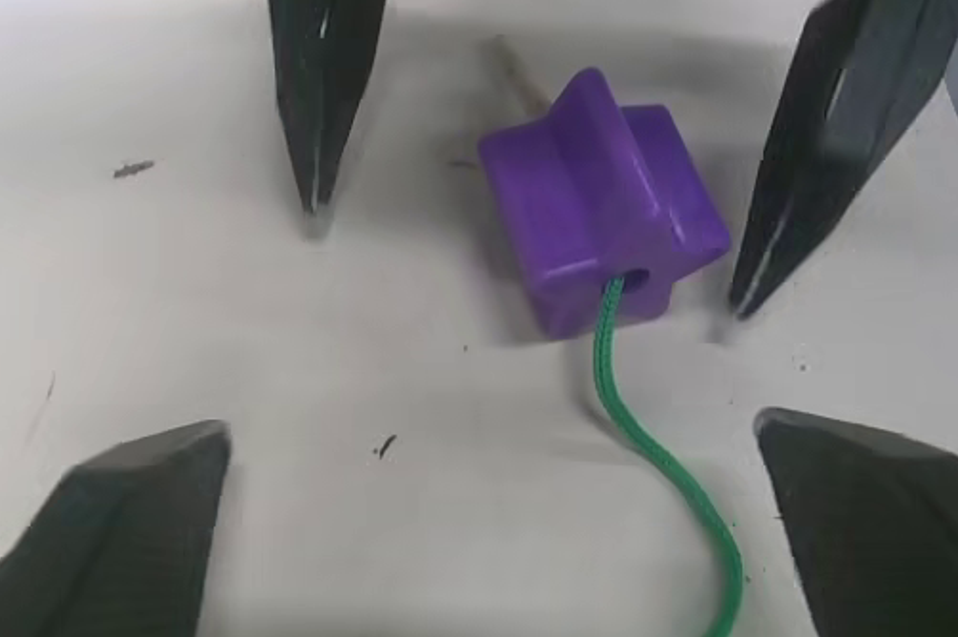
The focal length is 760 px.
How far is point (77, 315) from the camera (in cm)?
12.5
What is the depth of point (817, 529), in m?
0.09
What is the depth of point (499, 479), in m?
0.12
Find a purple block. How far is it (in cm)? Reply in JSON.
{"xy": [603, 201], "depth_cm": 11.3}
